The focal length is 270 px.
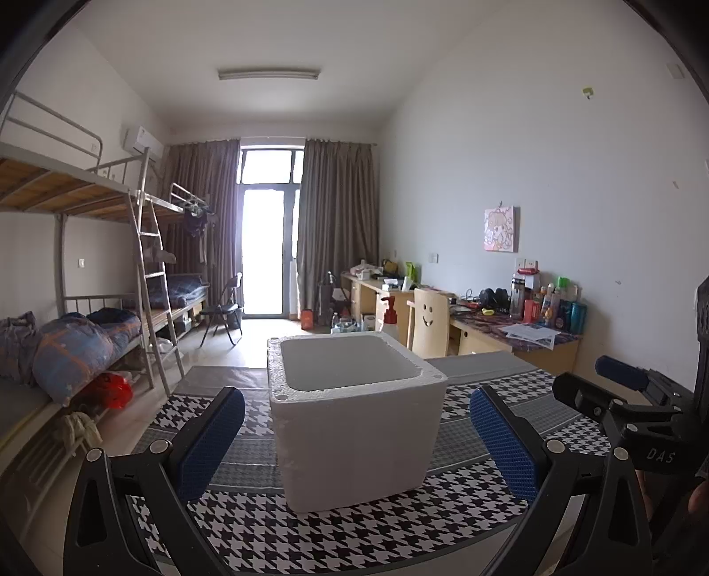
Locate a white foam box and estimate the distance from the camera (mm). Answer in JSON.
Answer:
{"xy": [355, 420], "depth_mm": 228}

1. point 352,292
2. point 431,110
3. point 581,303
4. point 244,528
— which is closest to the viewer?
point 244,528

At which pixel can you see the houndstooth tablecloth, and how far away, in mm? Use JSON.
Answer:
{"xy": [309, 536], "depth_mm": 208}

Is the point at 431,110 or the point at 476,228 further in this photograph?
the point at 431,110

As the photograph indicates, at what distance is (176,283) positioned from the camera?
9.811ft

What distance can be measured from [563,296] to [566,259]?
197mm

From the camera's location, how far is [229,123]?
10.149ft

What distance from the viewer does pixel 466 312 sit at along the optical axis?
1367 millimetres

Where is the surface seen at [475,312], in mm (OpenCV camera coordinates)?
(651, 18, 1402)

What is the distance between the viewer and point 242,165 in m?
3.449

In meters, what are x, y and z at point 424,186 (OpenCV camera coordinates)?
(0.701, -1.257, 2.554)

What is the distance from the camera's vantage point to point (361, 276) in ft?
10.006

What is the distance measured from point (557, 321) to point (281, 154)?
4094 millimetres

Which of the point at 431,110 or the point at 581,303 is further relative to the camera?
the point at 431,110

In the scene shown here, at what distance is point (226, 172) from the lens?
326.3 centimetres

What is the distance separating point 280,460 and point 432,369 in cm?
18.2

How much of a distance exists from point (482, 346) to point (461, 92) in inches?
85.28

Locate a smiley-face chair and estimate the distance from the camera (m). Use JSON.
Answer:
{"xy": [428, 321], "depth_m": 1.433}

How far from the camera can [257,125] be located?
3223 mm

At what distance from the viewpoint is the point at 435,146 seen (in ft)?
7.386
